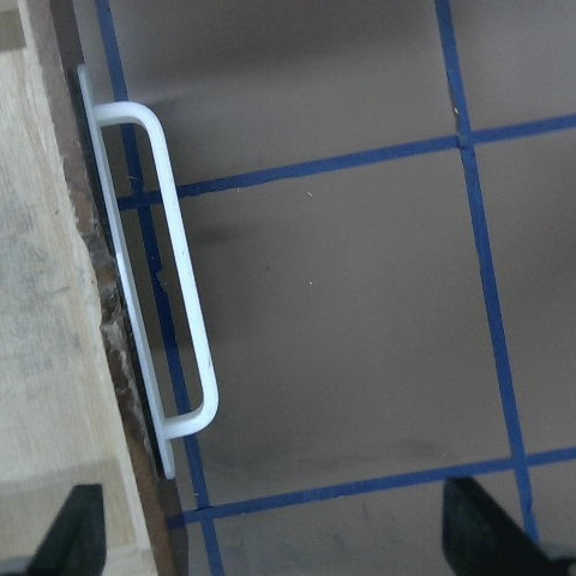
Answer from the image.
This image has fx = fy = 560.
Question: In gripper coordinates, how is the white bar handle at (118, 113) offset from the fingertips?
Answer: Travel 6.6cm to the left, 13.1cm up and 12.0cm forward.

